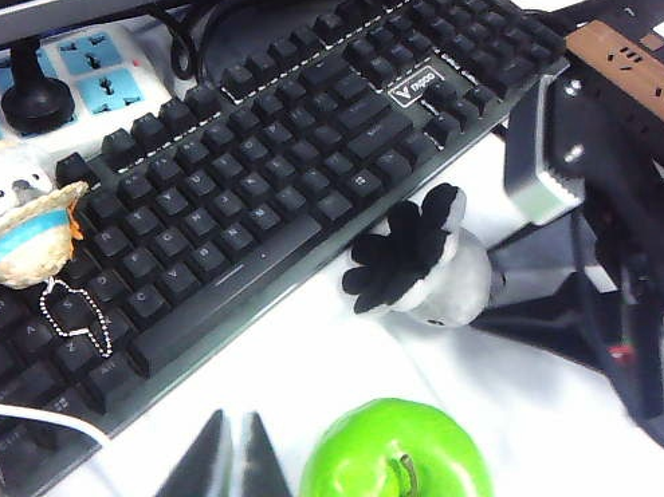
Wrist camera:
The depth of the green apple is 23 cm.
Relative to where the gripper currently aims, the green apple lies 5 cm to the right and 12 cm down.
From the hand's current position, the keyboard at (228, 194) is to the left.
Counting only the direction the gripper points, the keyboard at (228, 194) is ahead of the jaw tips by 22 cm.
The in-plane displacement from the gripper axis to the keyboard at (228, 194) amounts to 3 cm to the left and 9 cm down.
